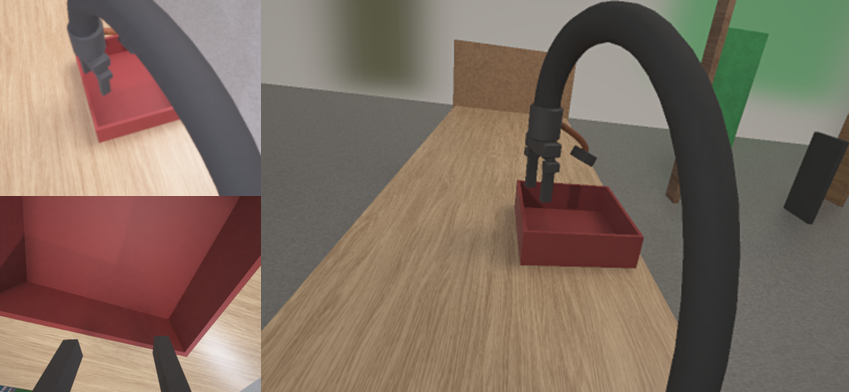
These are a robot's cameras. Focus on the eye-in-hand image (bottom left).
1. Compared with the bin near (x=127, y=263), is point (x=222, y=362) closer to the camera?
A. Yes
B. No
B
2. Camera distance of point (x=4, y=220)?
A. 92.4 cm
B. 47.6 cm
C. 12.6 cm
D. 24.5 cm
C
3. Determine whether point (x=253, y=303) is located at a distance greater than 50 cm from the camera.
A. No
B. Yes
A
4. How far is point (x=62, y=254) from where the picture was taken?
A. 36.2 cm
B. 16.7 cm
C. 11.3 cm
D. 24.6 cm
B
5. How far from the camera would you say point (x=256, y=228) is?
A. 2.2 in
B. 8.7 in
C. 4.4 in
C
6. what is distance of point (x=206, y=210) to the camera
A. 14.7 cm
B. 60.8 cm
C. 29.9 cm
A
